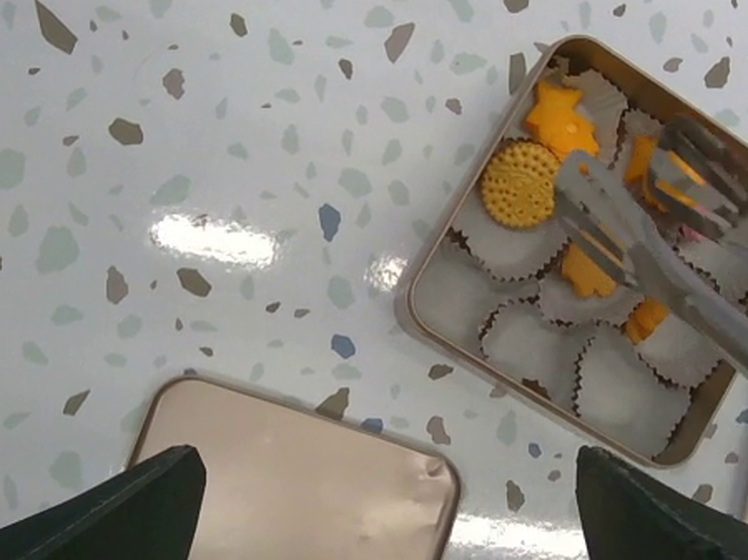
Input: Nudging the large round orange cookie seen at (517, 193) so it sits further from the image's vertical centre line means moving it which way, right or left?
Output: right
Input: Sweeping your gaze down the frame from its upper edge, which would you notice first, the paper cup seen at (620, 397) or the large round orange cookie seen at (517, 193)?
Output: the large round orange cookie
